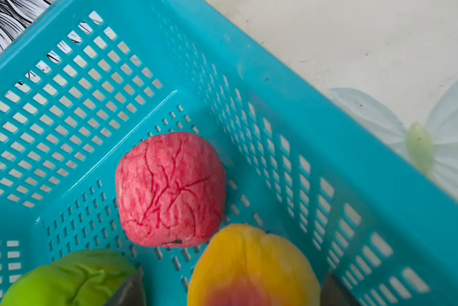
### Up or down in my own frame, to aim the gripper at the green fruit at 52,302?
Down

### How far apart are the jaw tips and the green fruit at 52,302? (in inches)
Approximately 4.1 inches

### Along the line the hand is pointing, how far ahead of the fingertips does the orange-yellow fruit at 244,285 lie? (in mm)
Approximately 5 millimeters

